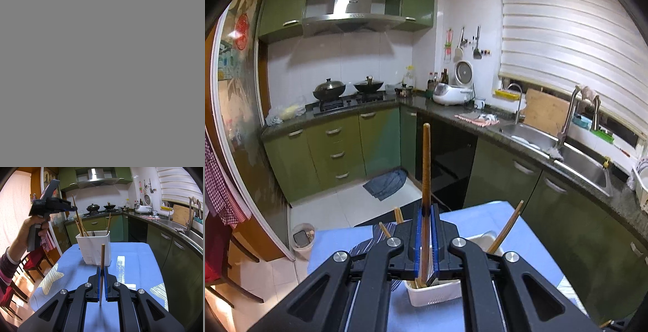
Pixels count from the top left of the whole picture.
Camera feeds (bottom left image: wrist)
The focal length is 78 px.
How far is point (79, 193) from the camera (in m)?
1.618
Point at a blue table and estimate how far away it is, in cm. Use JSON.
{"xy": [133, 253], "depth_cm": 42.5}
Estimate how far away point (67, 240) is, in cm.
167.3
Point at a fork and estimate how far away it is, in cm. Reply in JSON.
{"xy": [93, 233], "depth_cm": 34.6}
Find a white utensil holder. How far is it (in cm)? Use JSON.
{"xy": [96, 245], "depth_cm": 31.9}
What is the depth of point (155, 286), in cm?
22.8
